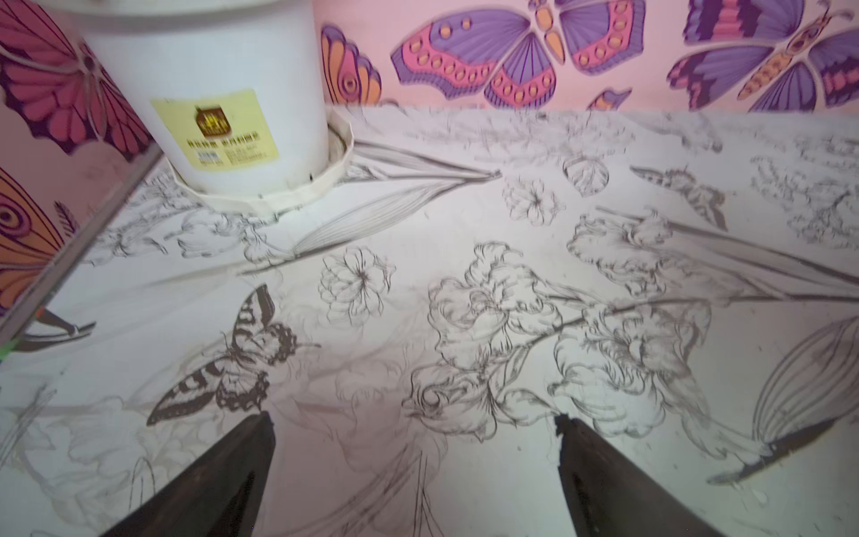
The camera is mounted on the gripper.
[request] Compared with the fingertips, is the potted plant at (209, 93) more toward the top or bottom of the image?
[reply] top
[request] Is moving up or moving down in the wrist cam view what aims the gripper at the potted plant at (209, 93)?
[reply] up
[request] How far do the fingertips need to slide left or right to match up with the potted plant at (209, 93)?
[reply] 12.4 cm left
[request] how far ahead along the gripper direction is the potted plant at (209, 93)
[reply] 14.2 cm
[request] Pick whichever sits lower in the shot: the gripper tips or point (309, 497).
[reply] point (309, 497)
